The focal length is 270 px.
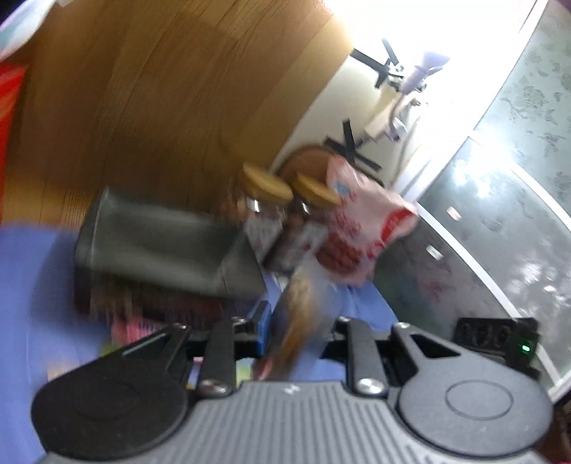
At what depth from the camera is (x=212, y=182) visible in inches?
15.62

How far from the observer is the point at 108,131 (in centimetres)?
24.3

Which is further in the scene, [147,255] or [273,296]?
[273,296]

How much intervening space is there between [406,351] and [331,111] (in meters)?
0.429

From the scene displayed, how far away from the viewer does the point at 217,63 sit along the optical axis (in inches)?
10.09

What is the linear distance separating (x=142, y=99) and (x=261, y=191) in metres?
0.202

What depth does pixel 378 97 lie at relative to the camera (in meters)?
0.434

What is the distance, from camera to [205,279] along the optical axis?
24.7cm

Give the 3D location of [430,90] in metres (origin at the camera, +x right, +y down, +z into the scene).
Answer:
(0.332, -0.366, 0.491)

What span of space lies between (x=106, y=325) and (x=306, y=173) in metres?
0.388

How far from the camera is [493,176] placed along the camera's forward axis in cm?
50.8

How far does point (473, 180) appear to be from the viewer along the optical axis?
0.547 metres

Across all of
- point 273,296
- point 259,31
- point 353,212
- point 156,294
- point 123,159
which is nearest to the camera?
point 156,294

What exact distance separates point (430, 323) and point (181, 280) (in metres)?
0.626

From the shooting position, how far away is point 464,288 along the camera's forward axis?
554mm

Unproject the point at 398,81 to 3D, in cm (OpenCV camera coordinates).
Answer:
(20.4, -31.2, 40.8)

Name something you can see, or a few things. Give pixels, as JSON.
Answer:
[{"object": "blue desk", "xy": [21, 286]}]

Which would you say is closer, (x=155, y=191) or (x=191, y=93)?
(x=191, y=93)
